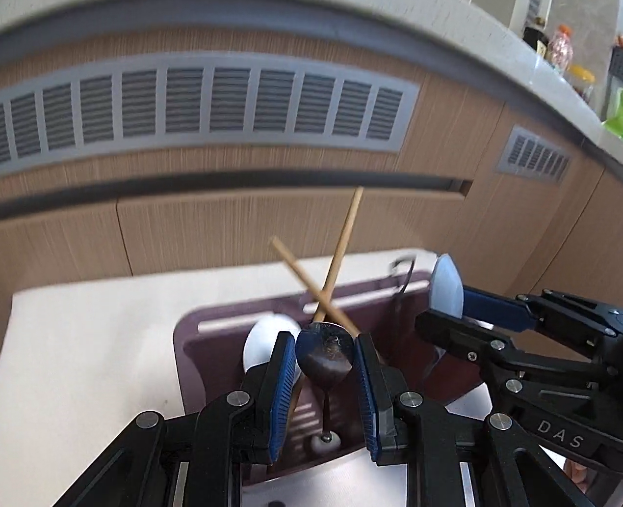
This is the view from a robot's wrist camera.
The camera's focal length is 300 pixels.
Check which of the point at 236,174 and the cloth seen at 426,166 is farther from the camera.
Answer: I can't find the cloth in this picture.
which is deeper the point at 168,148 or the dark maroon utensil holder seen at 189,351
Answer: the point at 168,148
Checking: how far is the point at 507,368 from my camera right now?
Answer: 99 mm
